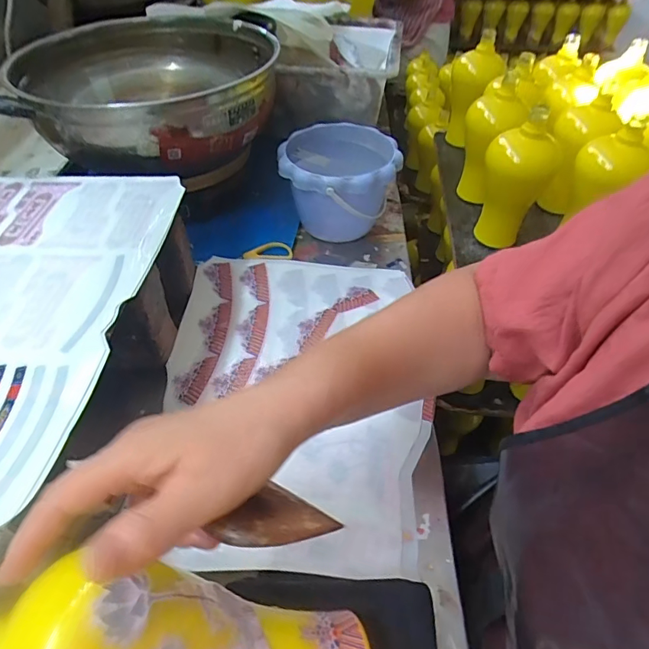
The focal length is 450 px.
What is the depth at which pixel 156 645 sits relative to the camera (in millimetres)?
190

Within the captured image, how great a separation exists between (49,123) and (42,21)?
0.727m

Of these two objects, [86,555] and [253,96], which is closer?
[86,555]

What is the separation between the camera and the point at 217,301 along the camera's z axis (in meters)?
0.550

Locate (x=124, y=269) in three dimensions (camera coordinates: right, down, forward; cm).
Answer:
(-17.4, -4.8, 39.5)

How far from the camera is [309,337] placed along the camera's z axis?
51.7 cm

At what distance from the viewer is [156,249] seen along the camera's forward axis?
0.417 m

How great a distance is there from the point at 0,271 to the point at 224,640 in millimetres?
360

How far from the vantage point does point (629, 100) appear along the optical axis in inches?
31.61

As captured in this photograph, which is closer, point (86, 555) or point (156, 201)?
point (86, 555)

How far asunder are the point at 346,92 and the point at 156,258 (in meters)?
0.503

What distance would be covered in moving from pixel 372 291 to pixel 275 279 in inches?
4.90

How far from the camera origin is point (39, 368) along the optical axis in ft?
1.071

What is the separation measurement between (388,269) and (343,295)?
76mm

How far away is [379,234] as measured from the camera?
2.149ft

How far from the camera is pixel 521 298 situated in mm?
296

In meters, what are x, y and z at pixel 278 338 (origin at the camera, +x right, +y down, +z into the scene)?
(-0.053, 0.017, 0.520)

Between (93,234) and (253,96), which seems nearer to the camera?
(93,234)

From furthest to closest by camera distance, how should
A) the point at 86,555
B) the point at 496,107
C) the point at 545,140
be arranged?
1. the point at 496,107
2. the point at 545,140
3. the point at 86,555

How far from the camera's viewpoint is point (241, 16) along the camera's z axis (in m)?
0.639

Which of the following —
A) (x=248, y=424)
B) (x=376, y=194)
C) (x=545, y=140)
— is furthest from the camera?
(x=545, y=140)

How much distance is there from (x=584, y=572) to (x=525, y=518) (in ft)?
0.127

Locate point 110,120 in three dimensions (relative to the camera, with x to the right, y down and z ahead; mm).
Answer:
(-227, -216, 481)
